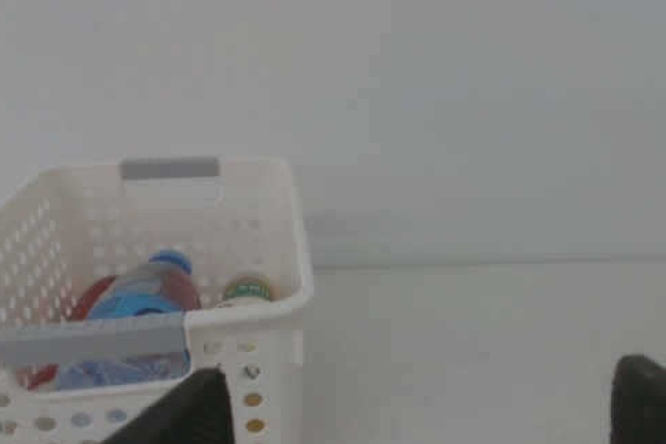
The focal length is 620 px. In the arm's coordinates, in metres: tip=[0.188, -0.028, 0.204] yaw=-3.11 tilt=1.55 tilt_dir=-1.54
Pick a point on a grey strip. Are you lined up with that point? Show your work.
Grey strip: at (169, 169)
Spot straight below the gripper: below the picture
Gap right in the picture ≈ -0.183 m
Gap up in the picture ≈ 0.381 m
Picture right, in the arm's axes = (cos(yaw), sin(yaw)) = (cos(-3.11), sin(-3.11)) = (-1.000, -0.032)
Picture up, in the arm's axes = (-sin(yaw), cos(yaw)) = (0.032, -1.000)
Move = gap right × picture right + gap up × picture up = -0.183 × (-1.000, -0.032) + 0.381 × (0.032, -1.000) = (0.195, -0.375) m
Goal = tip + move = (0.188, -0.028) + (0.195, -0.375) = (0.383, -0.403) m
Length of the move = √(0.195² + (-0.375)²) = 0.423 m
Lined up (within 0.02 m)? 0.423 ≥ 0.02, so no
